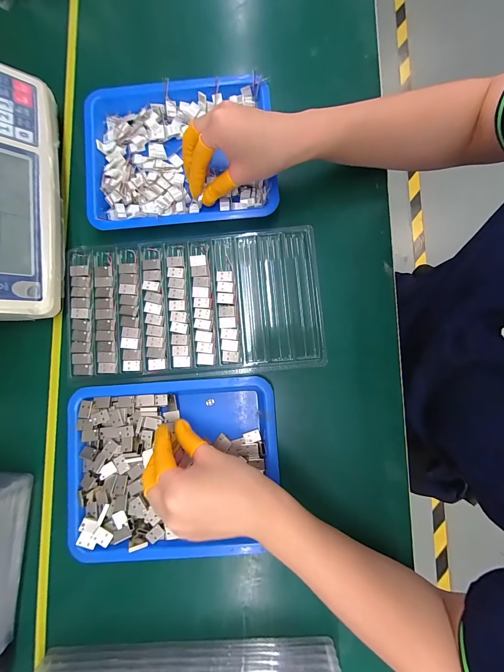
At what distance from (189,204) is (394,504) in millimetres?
405

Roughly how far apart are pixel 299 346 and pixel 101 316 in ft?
0.751

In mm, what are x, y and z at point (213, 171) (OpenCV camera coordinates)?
(-46, -195, 339)

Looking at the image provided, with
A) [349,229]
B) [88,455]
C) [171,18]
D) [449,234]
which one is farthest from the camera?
[449,234]

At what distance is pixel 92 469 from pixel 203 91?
44.4cm

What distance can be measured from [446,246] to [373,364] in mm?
1235

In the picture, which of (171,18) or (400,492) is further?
(171,18)

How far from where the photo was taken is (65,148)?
0.359 meters

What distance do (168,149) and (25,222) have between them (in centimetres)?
18.2

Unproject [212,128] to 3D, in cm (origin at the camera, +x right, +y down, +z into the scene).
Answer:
(-3.7, -19.2, 26.5)

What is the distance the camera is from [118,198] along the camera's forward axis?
1.079ft

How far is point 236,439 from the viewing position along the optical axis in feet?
1.022

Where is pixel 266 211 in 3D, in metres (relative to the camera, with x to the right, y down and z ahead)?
(0.016, -0.139, 0.318)

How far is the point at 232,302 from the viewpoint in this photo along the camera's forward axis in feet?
1.073

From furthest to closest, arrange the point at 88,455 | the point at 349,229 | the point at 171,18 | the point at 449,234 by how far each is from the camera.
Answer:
the point at 449,234, the point at 171,18, the point at 349,229, the point at 88,455

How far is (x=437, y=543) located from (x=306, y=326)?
1.189 m

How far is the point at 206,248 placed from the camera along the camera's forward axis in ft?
1.102

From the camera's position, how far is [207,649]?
0.943ft

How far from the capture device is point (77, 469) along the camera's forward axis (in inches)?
11.70

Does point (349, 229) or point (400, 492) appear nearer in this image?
point (400, 492)

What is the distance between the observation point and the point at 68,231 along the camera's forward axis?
342 millimetres

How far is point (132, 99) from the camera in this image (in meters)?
0.342

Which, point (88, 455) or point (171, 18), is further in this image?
point (171, 18)
